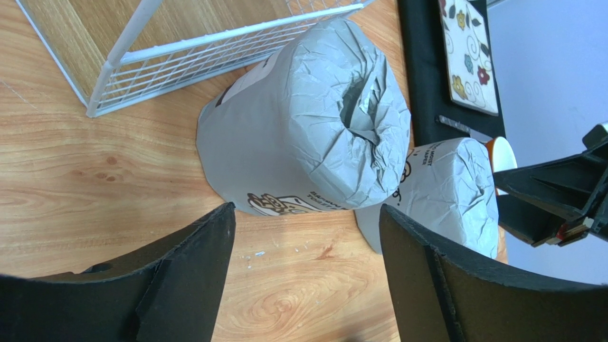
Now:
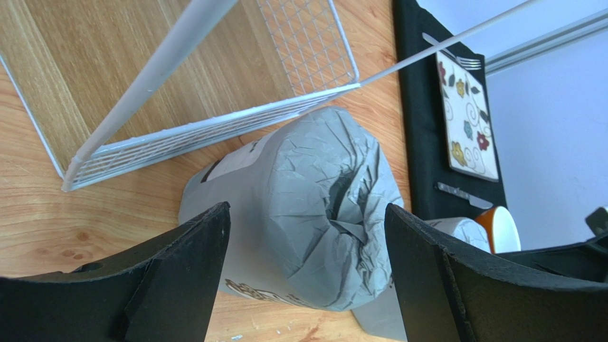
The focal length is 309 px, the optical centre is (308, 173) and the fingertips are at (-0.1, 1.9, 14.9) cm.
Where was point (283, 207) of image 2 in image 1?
[302, 107]
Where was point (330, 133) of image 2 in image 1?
[340, 40]
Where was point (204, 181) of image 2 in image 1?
[218, 104]
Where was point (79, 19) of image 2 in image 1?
out of view
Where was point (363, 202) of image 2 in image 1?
[373, 113]
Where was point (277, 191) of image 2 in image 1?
[295, 92]
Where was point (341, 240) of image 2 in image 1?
[355, 142]
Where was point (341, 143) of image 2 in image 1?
[351, 50]
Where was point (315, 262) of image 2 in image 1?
[334, 158]
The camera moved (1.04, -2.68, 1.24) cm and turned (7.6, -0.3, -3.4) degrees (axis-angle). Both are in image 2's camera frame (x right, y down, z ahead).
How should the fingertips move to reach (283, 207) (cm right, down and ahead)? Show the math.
In image 1: (302, 107)
Lens distortion: small
With the camera's turn undone = (302, 107) rotated by (-7.6, 0.3, 3.4) degrees = (306, 149)
Disparity in y = 149 - 207 = -58 px
Pixels from centre = 149 - 173 = -24 px
Depth = (focal length * move down - pixels from centre * move ahead) / disparity = (309 * (-2.68) - (-24) * 1.24) / (-58) = (-828.12 - (-29.76)) / (-58) = -798.36 / (-58) = 13.8 cm
Right of the camera = (x - centre x) * depth / focal length = (283 - 308) * 13.8 / 309 = -1.1 cm
Down from the camera = (y - centre y) * depth / focal length = (207 - 173) * 13.8 / 309 = 1.5 cm
Offset = (right, down, depth) - fingertips = (-1.1, 1.5, 13.8) - (-0.1, 1.9, 14.9) = (-1.0, -0.4, -1.1) cm
Between the fingers? maybe
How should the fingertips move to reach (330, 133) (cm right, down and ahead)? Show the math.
In image 1: (340, 40)
Lens distortion: small
With the camera's turn undone = (340, 40) rotated by (-7.6, 0.3, 3.4) degrees = (346, 88)
Disparity in y = 88 - 133 = -45 px
Pixels from centre = 88 - 173 = -85 px
Depth = (focal length * move down - pixels from centre * move ahead) / disparity = (309 * (-2.68) - (-85) * 1.24) / (-45) = (-828.12 - (-105.4)) / (-45) = -722.72 / (-45) = 16.1 cm
Right of the camera = (x - centre x) * depth / focal length = (330 - 308) * 16.1 / 309 = 1.1 cm
Down from the camera = (y - centre y) * depth / focal length = (133 - 173) * 16.1 / 309 = -2.1 cm
Offset = (right, down, depth) - fingertips = (1.1, -2.1, 16.1) - (-0.1, 1.9, 14.9) = (1.2, -4.0, 1.2) cm
Between the fingers? no
